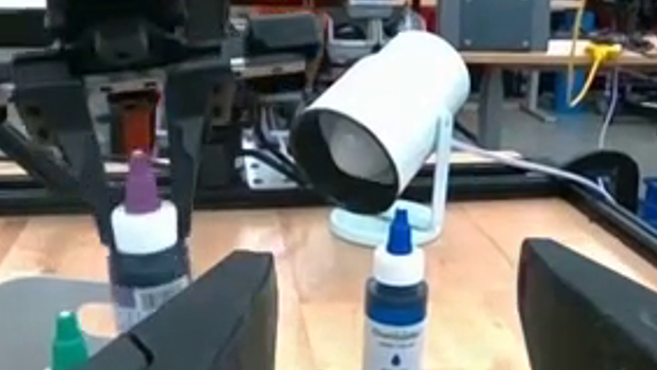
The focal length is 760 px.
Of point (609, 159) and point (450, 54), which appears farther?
point (609, 159)

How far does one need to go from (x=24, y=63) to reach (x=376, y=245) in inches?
14.94

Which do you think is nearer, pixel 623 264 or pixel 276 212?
pixel 623 264

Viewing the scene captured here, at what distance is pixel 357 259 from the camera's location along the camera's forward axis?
0.607 metres

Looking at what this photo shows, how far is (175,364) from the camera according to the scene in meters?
0.068

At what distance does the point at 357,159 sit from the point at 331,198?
0.134 feet

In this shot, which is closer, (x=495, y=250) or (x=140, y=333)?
(x=140, y=333)

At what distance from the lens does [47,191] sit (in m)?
0.693

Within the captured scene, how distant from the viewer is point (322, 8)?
2129 mm

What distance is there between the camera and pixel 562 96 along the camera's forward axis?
3555 mm

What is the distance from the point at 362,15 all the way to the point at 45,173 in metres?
1.530

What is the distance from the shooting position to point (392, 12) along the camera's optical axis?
210.1 cm

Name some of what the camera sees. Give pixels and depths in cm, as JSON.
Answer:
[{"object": "blue bottle", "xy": [390, 326], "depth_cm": 39.6}]

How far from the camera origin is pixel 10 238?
0.633 meters

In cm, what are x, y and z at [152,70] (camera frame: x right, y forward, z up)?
(-7.6, 32.4, 5.0)

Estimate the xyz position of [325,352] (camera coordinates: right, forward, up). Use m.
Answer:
(-0.002, 0.477, -0.103)

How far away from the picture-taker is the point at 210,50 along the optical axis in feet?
1.075

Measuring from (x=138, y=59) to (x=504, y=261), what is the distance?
0.379m
